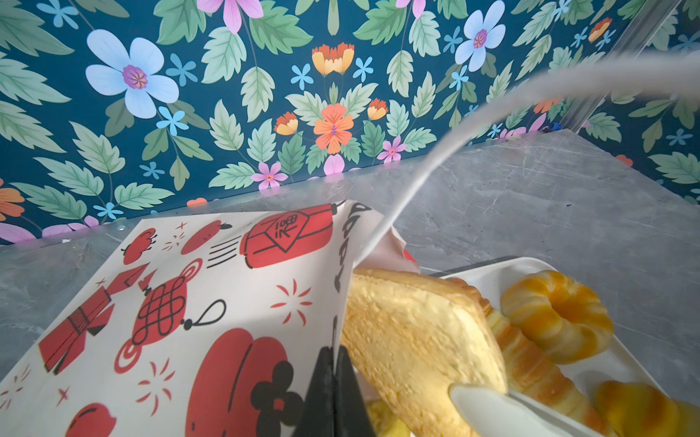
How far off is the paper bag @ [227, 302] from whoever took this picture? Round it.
15 cm
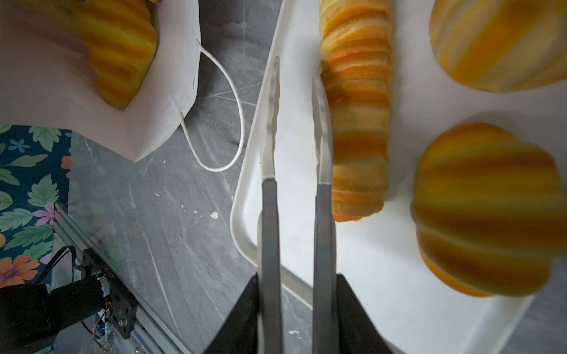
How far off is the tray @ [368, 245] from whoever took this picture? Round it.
16 cm
